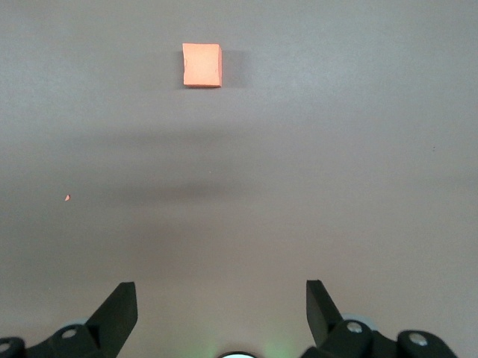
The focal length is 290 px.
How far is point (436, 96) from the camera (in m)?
0.521
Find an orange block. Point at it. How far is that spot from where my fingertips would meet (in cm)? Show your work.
Where the fingertips would meet: pixel (221, 285), depth ≈ 16.4 cm
Orange block: pixel (203, 57), depth ≈ 47.0 cm
Forward = object depth − fingertip depth = 47.0 − 16.4 = 30.6 cm
Right of the fingertips ≈ -5.0 cm
Down from the fingertips ≈ -26.0 cm
Total distance = √(forward² + right² + down²) = √(30.6² + (-5.0)² + (-26.0)²) = 40.5 cm
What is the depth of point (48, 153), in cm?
56.6
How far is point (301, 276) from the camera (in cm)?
62.3
